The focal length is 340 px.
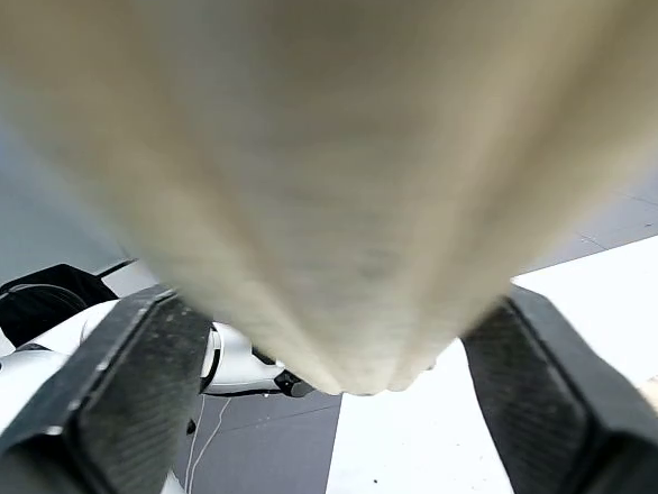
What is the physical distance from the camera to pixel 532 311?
62 mm

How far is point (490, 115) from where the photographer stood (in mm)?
70

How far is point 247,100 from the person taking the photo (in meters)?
0.072

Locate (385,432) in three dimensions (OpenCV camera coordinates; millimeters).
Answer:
(73, 239, 428)

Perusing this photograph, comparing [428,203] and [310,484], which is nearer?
[428,203]

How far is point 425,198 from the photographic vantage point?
6.8 centimetres

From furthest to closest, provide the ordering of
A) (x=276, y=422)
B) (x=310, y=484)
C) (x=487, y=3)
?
(x=276, y=422) → (x=310, y=484) → (x=487, y=3)

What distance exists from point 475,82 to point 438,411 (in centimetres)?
44.7

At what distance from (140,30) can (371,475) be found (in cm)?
44.3

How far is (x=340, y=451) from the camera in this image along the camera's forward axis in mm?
426

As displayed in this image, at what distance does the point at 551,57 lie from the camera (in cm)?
7.2

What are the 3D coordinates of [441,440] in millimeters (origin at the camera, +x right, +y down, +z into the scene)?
(132, 226, 387)

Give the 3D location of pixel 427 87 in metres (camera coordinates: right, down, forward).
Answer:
(0.019, -0.032, 0.068)

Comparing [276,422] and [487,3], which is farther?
[276,422]

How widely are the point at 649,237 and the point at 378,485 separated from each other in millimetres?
616

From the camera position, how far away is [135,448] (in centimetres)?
6.0

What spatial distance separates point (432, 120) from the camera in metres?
0.068

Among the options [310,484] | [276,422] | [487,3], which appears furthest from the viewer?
[276,422]

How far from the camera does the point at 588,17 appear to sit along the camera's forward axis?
0.240ft

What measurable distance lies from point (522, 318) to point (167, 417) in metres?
0.071

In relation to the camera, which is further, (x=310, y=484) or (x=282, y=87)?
(x=310, y=484)

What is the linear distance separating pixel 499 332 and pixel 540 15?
6.4 cm
